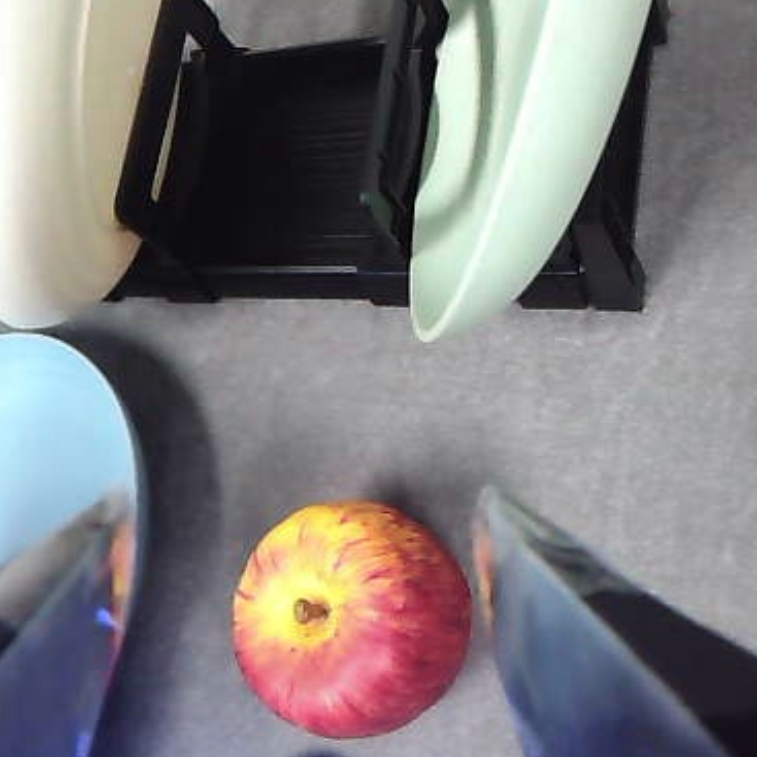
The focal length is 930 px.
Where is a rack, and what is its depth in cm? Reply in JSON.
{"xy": [273, 178], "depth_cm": 40.8}
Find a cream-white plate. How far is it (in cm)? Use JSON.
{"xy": [46, 75], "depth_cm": 26.8}
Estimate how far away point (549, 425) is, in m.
0.32
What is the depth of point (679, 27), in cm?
34.7
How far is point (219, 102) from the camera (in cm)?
41.3
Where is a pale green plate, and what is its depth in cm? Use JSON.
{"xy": [539, 75], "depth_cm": 18.5}
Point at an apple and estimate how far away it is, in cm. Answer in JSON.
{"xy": [351, 619], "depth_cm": 26.8}
